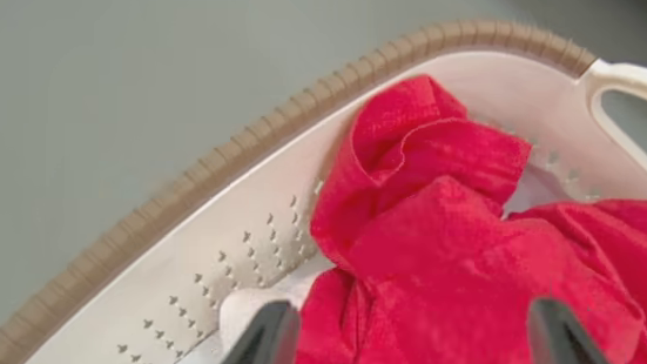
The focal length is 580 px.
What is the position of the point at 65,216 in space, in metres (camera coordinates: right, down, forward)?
(-0.135, 0.019, 0.320)

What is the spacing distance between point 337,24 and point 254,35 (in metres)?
0.06

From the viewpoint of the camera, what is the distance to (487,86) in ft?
0.80

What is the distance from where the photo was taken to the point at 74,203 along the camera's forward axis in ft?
1.06

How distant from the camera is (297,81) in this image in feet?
1.22

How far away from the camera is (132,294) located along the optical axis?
0.22 metres

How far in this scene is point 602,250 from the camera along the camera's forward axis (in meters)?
0.20

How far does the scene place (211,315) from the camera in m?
0.26

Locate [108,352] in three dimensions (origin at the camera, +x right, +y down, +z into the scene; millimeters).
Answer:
(-85, 68, 230)

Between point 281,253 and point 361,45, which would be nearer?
point 281,253

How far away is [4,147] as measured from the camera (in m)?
0.34

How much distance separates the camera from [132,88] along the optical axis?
35.8cm

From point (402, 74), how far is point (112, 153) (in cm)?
18.1

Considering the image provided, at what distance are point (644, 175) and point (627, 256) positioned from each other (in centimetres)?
3.5

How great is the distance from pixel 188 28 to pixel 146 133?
76 millimetres

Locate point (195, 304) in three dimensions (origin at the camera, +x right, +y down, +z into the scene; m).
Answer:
(-0.054, 0.053, 0.248)

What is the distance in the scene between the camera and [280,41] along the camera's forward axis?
15.08 inches

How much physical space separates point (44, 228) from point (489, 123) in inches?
9.19

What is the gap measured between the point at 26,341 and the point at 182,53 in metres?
0.21
